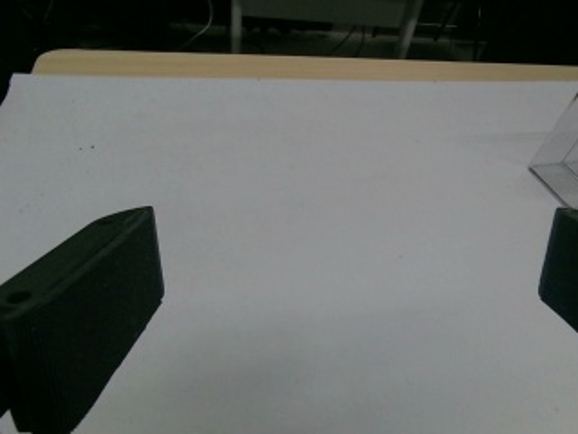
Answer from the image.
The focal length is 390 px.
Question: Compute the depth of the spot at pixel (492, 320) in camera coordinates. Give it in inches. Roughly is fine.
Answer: Around 9in.

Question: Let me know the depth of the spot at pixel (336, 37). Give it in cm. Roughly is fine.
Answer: Its depth is about 204cm.

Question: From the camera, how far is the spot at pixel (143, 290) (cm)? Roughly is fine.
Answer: Depth: 8cm.

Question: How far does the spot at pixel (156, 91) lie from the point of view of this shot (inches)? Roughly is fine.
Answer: Somewhere near 14in.

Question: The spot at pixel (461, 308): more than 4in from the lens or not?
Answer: yes

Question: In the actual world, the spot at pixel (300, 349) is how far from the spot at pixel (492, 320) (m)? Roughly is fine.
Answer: Estimated: 0.11m.

